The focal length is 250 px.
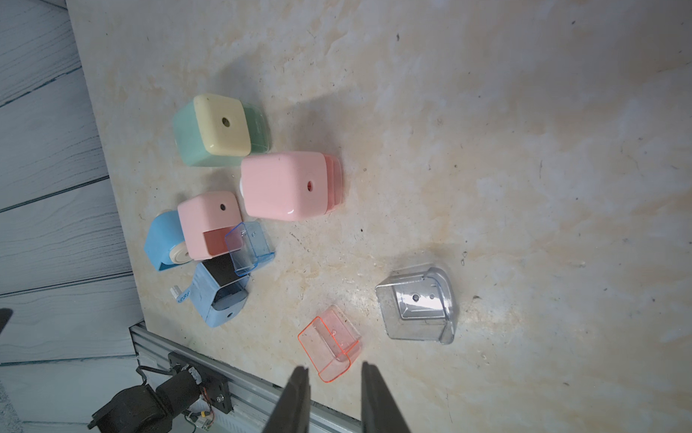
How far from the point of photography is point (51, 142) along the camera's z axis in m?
0.52

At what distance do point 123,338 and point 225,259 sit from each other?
21.01 inches

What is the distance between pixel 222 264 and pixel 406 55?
312 millimetres

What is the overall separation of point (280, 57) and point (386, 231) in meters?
0.21

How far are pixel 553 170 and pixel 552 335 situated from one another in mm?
116

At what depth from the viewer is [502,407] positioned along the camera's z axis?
0.726 feet

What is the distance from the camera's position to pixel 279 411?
0.221ft

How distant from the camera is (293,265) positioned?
12.49 inches

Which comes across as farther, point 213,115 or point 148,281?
point 148,281

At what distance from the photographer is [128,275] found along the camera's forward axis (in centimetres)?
60.0

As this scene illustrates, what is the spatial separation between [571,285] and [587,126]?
101 mm

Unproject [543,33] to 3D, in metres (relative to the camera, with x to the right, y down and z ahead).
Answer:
(0.128, -0.110, 0.173)

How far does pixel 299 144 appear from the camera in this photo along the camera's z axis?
28.3 centimetres

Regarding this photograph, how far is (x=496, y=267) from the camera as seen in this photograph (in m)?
0.21

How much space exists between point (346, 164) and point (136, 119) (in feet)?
1.46

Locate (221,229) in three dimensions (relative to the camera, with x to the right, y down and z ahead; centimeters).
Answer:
(-16.5, 1.6, 32.5)

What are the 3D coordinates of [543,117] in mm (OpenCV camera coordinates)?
(134, -62, 179)

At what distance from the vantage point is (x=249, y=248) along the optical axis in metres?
0.33

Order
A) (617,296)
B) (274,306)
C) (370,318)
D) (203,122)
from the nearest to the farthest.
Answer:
(617,296), (203,122), (370,318), (274,306)

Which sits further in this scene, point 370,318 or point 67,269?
point 67,269

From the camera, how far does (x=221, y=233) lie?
324 millimetres

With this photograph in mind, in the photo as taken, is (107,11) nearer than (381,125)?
No

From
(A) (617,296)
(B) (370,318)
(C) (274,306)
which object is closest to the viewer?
(A) (617,296)
